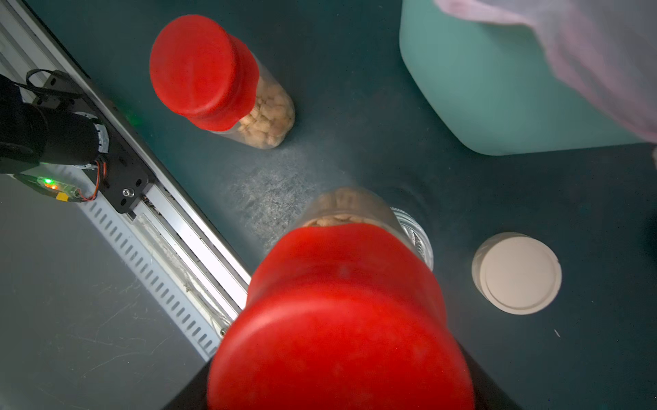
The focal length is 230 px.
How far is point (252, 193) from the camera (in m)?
0.299
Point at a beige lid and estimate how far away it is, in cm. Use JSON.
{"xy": [516, 268], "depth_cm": 24.5}
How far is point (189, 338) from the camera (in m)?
0.316
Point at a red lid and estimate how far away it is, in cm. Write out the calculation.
Pixel: (204, 66)
Edge pixels: (174, 112), (232, 36)
Apparent size = √((232 - 174)² + (112 - 36)²) = 96 px
Actual size ≈ 6.3 cm
Distance from the camera = focal length × actual size / apparent size = 230 × 6.3 / 96 = 15.1 cm
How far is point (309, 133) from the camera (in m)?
0.284
